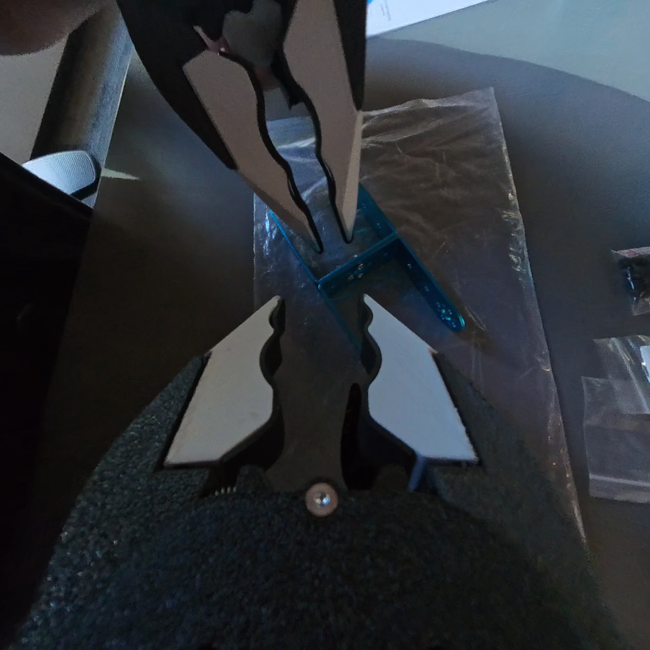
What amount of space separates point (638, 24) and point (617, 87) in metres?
0.05

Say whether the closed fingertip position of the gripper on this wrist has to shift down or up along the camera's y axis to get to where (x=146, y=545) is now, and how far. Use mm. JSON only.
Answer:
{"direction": "down", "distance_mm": 52}

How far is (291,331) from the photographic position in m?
0.18

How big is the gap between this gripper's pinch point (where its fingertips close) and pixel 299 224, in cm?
4.5

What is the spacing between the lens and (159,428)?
0.226 ft

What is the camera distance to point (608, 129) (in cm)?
17.5

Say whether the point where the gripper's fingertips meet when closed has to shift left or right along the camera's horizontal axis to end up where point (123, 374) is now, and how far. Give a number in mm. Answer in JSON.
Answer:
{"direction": "left", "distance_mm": 139}

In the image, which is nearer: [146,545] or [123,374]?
[146,545]

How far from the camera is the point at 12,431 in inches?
6.78

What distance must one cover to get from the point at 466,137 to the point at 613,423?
19.5cm

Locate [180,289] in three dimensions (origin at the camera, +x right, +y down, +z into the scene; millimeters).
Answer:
(-104, -25, 197)

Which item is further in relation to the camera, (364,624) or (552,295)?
(552,295)

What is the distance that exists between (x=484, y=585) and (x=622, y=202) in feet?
0.75

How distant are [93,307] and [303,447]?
0.19 meters

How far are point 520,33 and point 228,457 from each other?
0.32m

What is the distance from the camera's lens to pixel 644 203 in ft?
0.54

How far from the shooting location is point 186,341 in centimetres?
18.8

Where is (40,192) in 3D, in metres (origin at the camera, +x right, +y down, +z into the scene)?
(-0.216, -0.101, 0.207)

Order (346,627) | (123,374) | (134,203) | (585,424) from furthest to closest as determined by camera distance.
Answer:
(134,203) > (123,374) > (585,424) > (346,627)

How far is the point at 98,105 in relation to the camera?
1301mm

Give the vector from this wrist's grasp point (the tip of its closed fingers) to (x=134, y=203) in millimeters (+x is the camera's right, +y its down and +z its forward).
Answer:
(-150, -81, 64)

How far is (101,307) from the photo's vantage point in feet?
0.66

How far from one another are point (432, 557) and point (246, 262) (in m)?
0.19

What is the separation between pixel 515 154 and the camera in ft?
0.59

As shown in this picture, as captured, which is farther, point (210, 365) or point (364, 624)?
point (210, 365)

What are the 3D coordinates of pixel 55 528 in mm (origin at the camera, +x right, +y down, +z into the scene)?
(-173, 130, 175)

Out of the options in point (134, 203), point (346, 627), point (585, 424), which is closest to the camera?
point (346, 627)
